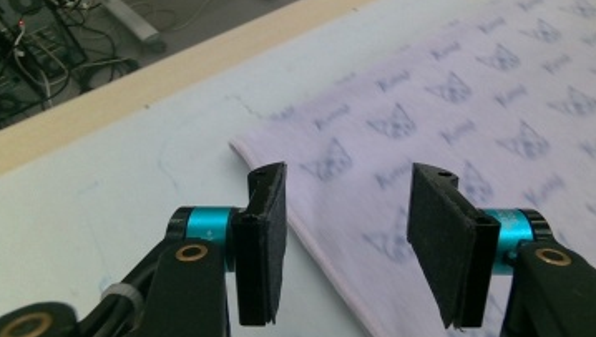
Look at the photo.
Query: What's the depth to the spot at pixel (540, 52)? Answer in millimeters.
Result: 272 mm
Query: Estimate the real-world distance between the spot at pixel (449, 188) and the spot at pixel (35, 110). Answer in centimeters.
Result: 149.6 cm
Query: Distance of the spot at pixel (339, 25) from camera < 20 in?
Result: Yep
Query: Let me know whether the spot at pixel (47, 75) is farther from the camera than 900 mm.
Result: Yep
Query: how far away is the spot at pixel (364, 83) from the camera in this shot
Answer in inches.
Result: 10.6 in
